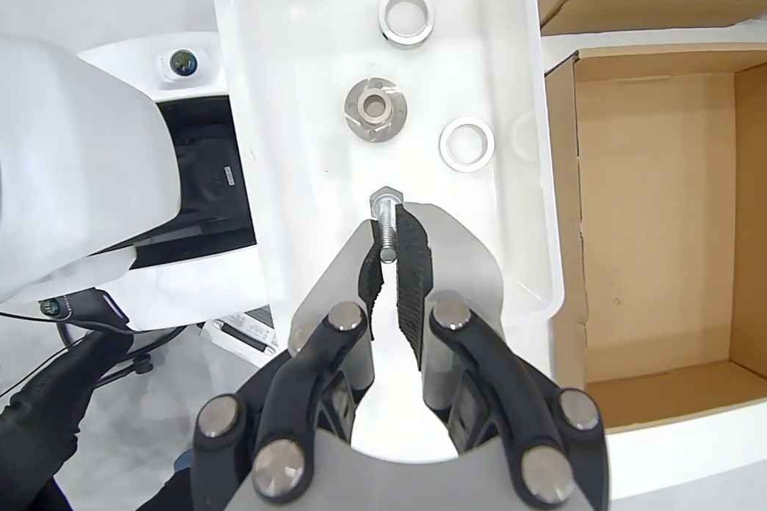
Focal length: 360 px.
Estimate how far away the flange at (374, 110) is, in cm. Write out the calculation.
True size ~ 5.4 cm
Edge pixels: (350, 127), (401, 93)
Apparent size = sqrt((401 - 350)**2 + (127 - 93)**2) = 61 px
Distance = focal length * true size / apparent size = 360 * 5.4 / 61 = 31.9 cm
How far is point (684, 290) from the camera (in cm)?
35.4
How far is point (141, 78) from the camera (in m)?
0.683
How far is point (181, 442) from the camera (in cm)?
111.9
